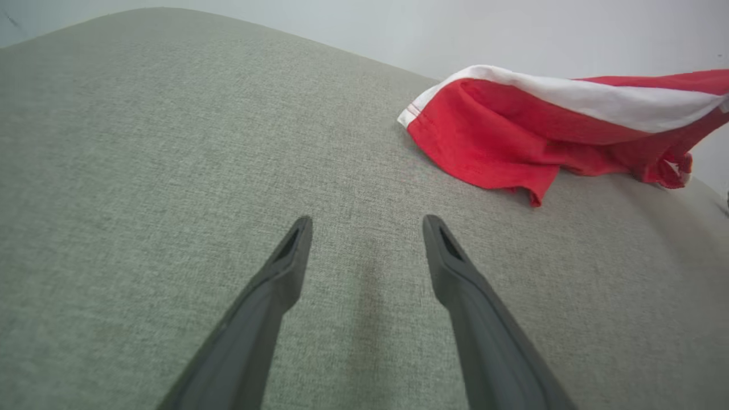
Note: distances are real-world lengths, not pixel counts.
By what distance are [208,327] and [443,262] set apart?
96 mm

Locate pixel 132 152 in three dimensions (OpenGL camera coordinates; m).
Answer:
(-0.125, 0.025, -0.148)

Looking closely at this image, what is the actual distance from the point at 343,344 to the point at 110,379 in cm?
8.5

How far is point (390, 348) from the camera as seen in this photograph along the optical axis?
0.402 feet

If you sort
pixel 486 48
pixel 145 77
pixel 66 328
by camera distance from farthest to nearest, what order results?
pixel 486 48, pixel 145 77, pixel 66 328

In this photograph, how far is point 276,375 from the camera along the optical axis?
0.106 m

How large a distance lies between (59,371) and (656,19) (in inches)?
33.33

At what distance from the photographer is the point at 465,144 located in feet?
0.688

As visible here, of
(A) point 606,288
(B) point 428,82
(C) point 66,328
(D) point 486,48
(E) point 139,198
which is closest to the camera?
(C) point 66,328

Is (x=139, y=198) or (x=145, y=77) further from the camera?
(x=145, y=77)

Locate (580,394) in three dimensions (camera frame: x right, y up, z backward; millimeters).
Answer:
(108, -97, -129)

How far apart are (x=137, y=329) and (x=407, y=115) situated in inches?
7.90

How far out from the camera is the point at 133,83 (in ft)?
0.610

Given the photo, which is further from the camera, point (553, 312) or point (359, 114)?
point (359, 114)

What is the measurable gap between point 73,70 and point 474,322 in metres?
0.281

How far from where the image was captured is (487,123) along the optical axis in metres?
0.204

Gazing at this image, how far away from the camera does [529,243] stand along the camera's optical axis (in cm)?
18.0

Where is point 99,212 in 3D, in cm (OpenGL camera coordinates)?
(-12.1, -0.7, -12.5)

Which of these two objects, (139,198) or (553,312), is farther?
(553,312)

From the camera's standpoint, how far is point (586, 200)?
23.0 cm

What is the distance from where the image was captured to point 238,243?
133mm

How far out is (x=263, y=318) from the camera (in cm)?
6.7

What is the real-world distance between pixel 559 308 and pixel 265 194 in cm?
18.0
